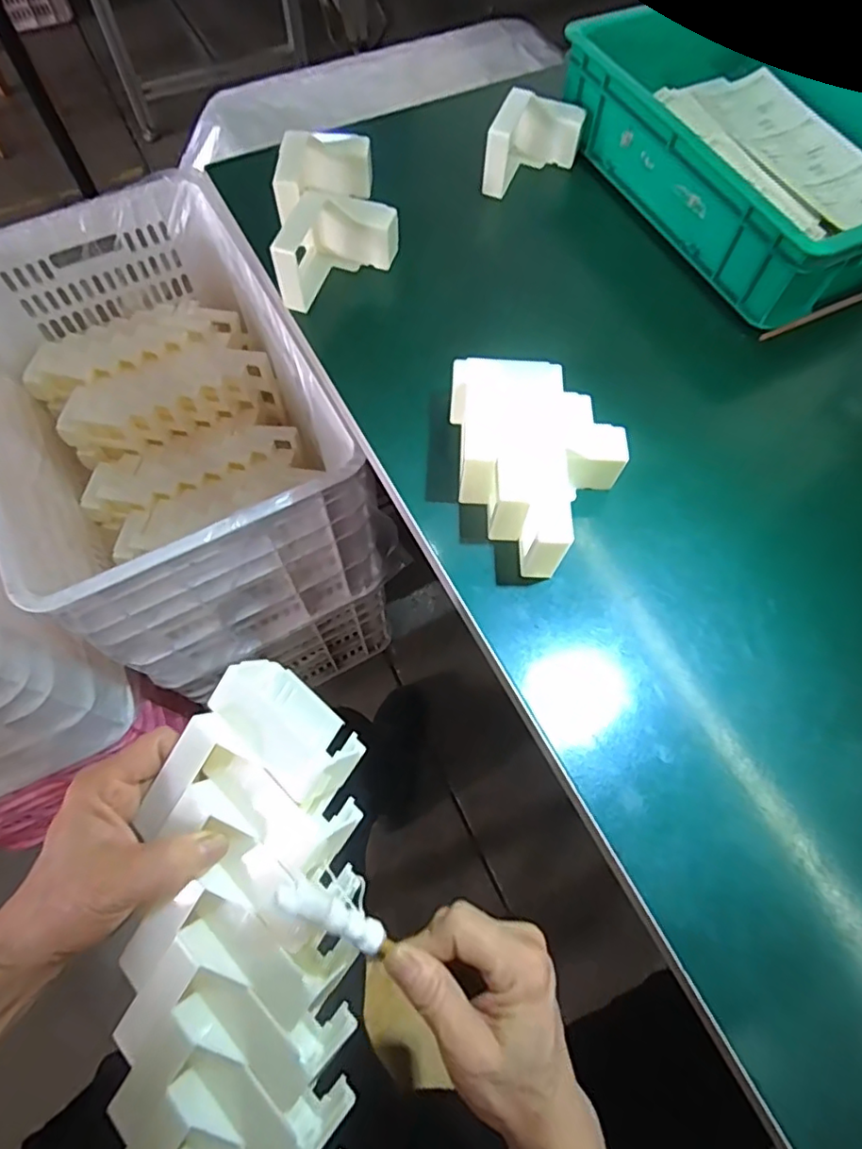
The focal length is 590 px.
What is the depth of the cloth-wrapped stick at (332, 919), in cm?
27.1
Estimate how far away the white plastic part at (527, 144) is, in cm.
54.9
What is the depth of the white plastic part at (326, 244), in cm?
48.7
